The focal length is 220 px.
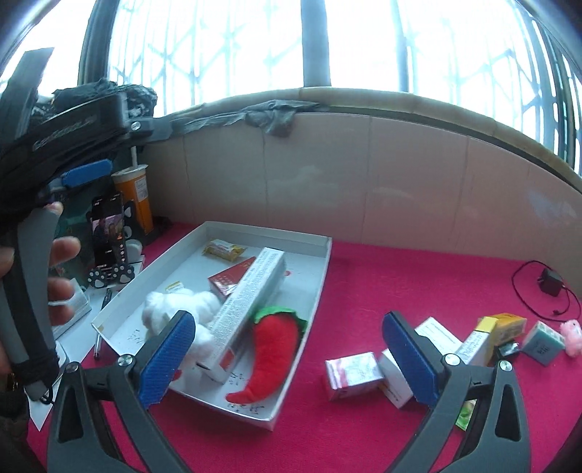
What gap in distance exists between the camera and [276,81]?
20.10 inches

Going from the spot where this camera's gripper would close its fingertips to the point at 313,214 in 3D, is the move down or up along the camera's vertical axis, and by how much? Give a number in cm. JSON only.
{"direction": "up", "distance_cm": 10.3}

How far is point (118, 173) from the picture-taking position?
366mm

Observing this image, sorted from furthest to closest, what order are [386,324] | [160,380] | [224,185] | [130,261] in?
[224,185]
[130,261]
[386,324]
[160,380]

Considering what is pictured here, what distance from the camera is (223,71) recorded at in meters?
0.519

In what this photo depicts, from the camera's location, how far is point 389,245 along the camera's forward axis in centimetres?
42.9

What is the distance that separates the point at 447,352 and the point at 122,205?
1.678ft

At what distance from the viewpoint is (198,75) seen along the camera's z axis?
0.536 meters

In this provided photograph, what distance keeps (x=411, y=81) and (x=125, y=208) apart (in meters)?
0.738

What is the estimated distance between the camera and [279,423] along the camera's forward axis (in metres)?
0.161

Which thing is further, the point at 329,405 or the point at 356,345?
the point at 356,345

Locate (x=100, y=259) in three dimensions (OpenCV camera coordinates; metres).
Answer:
(-0.335, 0.022, 0.299)

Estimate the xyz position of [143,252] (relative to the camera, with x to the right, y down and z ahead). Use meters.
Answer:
(-0.308, 0.010, 0.409)

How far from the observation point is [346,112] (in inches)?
14.07

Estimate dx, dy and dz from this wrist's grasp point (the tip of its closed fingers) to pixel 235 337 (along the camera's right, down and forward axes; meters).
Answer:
(-0.053, 0.051, 0.073)

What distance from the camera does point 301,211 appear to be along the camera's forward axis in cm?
44.6

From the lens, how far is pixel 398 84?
396 millimetres

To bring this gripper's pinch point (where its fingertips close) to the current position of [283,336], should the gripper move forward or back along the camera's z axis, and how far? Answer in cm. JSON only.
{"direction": "forward", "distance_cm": 7.7}

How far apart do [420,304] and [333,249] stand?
196 millimetres

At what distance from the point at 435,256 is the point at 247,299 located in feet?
1.249

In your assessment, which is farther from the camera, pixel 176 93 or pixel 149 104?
pixel 176 93

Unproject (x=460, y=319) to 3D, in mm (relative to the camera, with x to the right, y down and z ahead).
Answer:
(251, 105, 244)

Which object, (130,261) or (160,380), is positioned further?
(130,261)

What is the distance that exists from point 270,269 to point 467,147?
0.420 meters

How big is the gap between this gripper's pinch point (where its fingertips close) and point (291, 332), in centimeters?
9.7

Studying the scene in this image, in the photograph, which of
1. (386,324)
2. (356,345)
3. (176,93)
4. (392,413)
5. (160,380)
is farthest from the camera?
(176,93)
